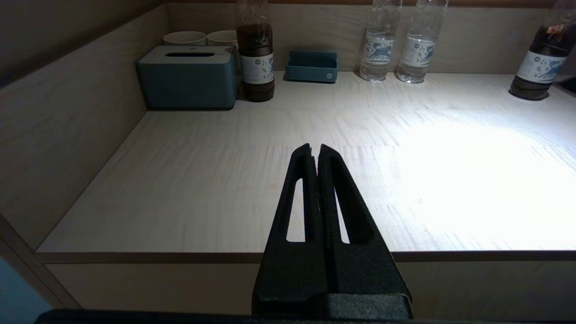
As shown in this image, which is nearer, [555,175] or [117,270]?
[117,270]

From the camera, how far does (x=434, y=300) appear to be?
382 millimetres

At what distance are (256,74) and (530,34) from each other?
0.656 meters

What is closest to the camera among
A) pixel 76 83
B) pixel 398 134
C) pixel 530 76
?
pixel 76 83

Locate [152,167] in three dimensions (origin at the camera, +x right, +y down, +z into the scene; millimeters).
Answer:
(-195, 2, 427)

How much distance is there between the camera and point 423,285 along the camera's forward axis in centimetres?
35.7

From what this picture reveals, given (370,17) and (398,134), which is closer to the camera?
(398,134)

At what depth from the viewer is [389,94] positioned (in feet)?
2.081

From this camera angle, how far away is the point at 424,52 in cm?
64.1

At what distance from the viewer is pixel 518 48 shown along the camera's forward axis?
704 mm

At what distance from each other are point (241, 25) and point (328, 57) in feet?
0.800

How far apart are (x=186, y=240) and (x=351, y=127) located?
0.334m

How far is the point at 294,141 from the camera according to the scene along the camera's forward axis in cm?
48.1

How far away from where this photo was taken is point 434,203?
0.376 metres

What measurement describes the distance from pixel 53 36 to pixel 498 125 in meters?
0.700

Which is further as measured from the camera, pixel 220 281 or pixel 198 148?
pixel 198 148

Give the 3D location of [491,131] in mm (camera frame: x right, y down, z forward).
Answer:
(365, -63, 524)

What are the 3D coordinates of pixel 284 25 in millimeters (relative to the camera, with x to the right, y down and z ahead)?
(-7, -319, 666)

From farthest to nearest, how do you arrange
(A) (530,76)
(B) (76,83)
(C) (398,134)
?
(A) (530,76), (C) (398,134), (B) (76,83)

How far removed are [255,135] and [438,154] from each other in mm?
295

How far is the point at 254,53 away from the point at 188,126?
176mm

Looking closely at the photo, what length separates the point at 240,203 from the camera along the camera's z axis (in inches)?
14.61

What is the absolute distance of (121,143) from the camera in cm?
47.5
